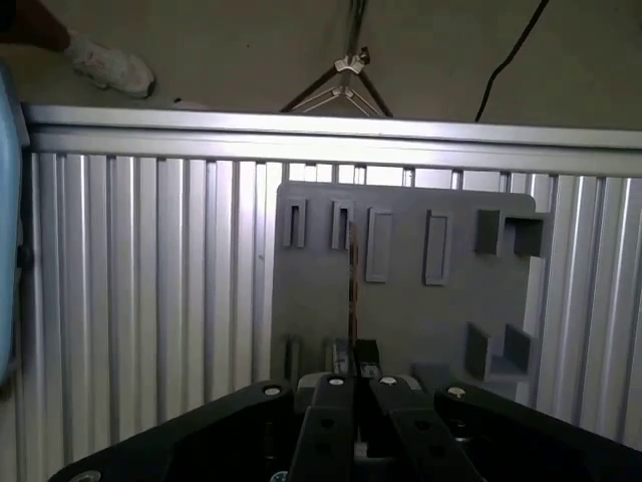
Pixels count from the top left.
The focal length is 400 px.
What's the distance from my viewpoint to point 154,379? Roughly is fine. Somewhere near 331 millimeters.
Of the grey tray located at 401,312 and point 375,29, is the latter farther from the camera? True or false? True
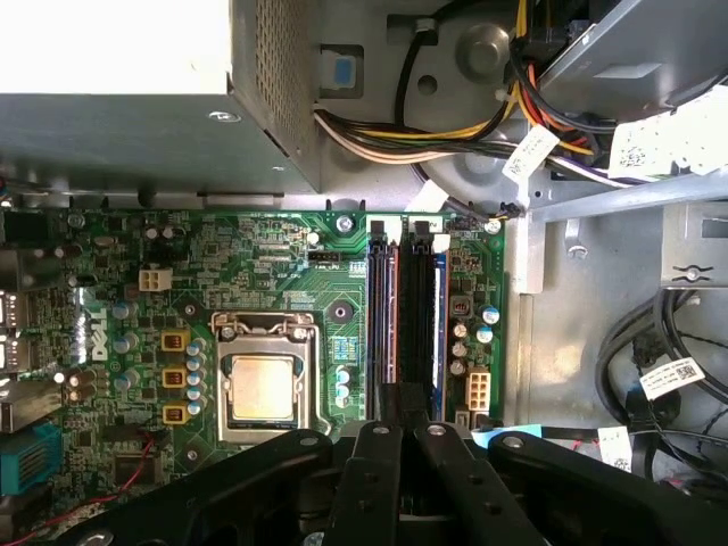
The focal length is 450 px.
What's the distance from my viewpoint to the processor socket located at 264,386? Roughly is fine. Somewhere near 221 millimeters.
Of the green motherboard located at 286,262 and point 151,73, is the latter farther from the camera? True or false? False
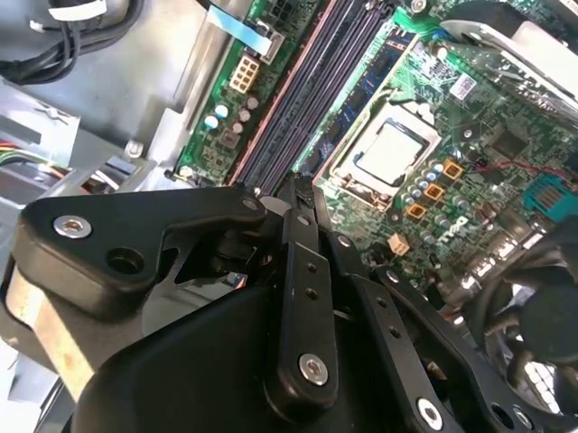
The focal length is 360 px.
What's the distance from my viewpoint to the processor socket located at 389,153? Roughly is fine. Somewhere near 236 millimeters.
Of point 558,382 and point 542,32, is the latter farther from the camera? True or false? False
